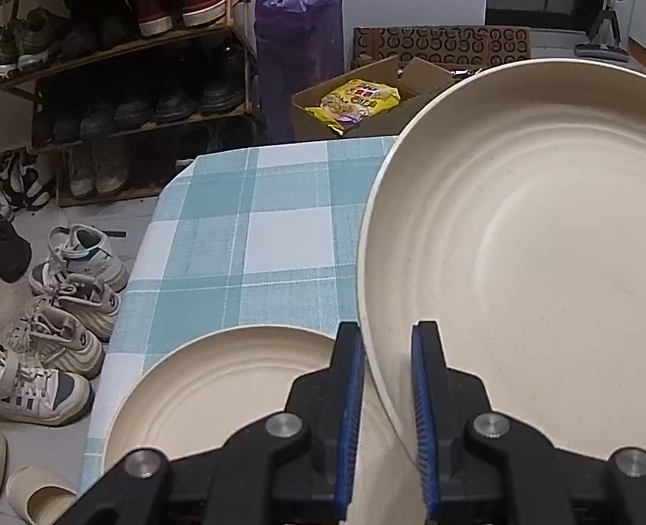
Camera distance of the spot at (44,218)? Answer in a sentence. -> In camera coordinates, the spot at (44,218) has a depth of 119 centimeters.
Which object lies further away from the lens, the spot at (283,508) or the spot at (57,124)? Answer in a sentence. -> Between the spot at (283,508) and the spot at (57,124), the more distant from the lens is the spot at (57,124).
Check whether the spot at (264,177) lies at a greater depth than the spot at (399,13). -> nope
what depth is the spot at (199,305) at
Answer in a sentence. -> The depth of the spot at (199,305) is 36 centimeters.
